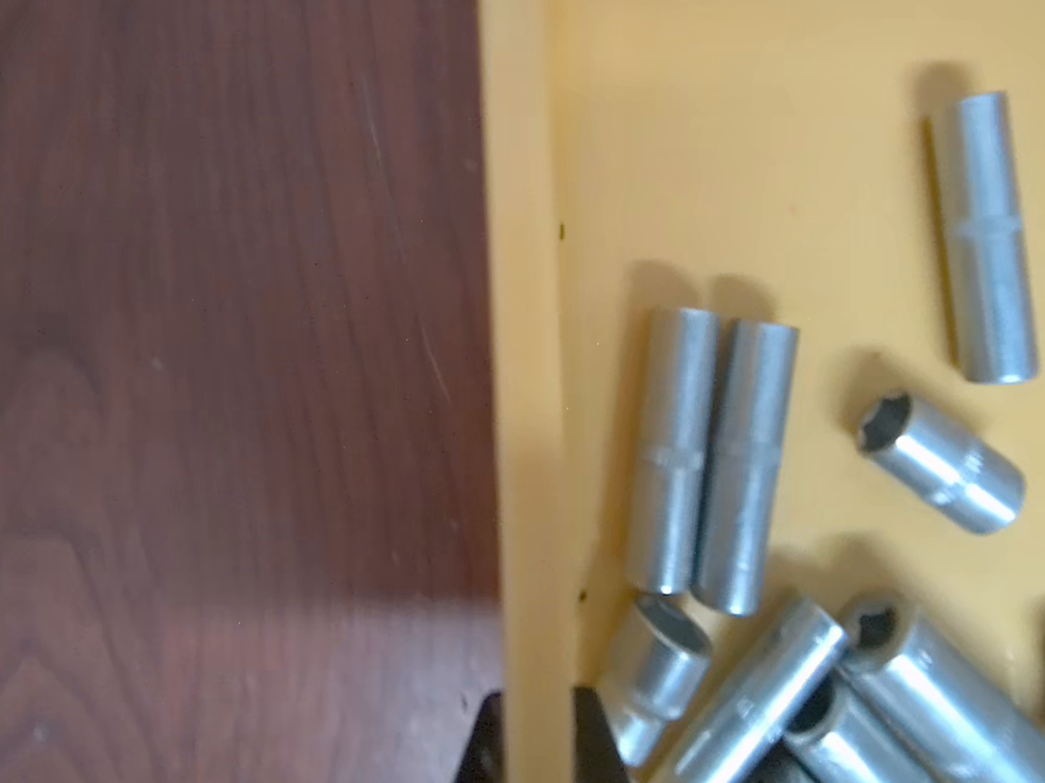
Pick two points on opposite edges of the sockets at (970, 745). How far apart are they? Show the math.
Actual size ~ 1.7 cm
Edges: (942, 775), (1012, 703)
Size in the image = sqrt((1012 - 942)**2 + (775 - 703)**2) = 100 px
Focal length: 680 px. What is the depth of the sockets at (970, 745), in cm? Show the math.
Distance from the camera = focal length * actual size / size in the image = 680 * 1.7 / 100 = 11.6 cm
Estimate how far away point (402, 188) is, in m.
0.131
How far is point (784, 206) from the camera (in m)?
0.128
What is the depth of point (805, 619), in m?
0.125
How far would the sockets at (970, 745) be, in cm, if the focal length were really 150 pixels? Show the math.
Distance from the camera = focal length * actual size / size in the image = 150 * 1.7 / 100 = 2.5 cm
